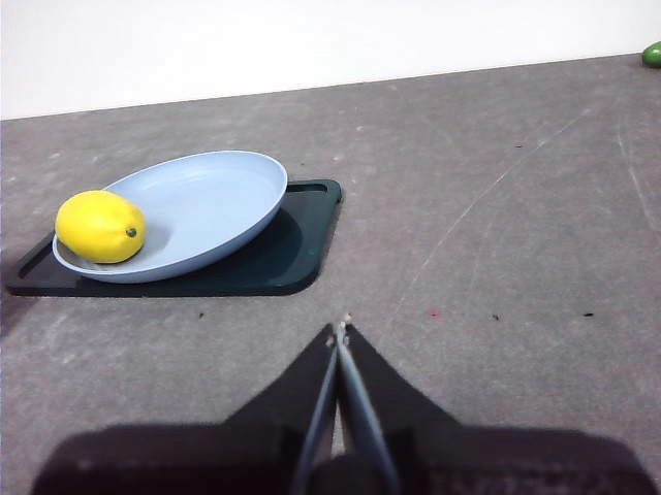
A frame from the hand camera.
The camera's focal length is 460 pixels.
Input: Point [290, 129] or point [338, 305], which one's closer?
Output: point [338, 305]
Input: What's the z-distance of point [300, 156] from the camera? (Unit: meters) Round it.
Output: 0.54
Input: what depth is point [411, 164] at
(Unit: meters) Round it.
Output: 0.48
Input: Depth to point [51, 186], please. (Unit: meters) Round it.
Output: 0.56
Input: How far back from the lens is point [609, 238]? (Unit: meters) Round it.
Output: 0.33
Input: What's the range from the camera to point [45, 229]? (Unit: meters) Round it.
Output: 0.47
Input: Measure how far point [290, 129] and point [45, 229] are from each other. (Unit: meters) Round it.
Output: 0.30
